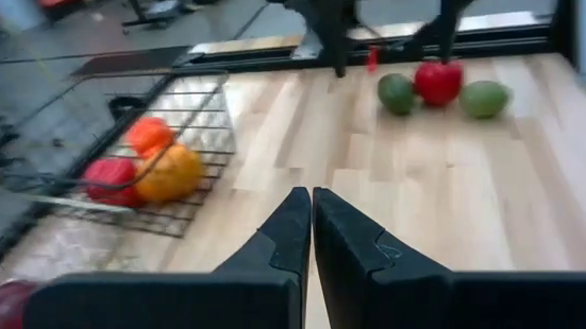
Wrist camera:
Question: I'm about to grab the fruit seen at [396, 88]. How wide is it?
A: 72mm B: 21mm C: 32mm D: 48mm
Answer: D

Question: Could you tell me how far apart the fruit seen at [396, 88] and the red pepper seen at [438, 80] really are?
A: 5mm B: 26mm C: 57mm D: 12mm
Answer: C

